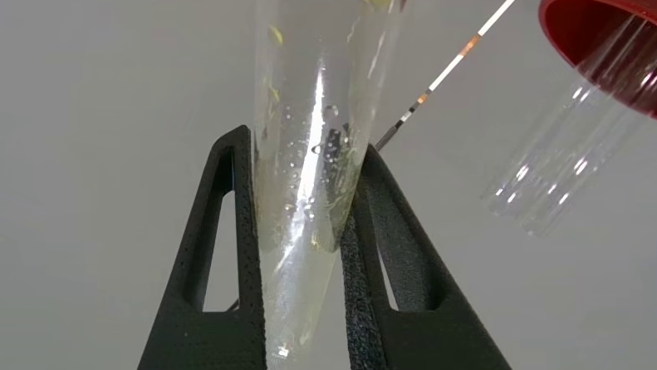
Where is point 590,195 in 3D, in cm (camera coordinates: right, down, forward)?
(18.6, 0.7, 41.8)

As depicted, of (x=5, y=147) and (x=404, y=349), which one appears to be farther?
(x=5, y=147)

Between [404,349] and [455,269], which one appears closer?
[404,349]

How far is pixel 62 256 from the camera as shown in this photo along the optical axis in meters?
0.44

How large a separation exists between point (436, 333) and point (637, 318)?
1.324ft

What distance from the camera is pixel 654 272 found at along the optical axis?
41.9 centimetres

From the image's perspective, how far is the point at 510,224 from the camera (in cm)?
42.2

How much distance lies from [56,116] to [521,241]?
1.268 feet

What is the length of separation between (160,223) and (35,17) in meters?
0.21

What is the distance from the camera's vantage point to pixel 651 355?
42.3 cm

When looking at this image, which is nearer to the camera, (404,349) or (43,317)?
(404,349)

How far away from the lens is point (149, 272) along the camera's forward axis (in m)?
0.44

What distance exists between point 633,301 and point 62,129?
462 millimetres

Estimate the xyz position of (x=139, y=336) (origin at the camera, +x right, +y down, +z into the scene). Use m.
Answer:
(-0.162, 0.130, 0.444)

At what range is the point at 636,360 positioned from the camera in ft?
1.39

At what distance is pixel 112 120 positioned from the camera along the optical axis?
1.409 ft

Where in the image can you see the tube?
[330,76]

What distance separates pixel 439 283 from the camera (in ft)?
0.29
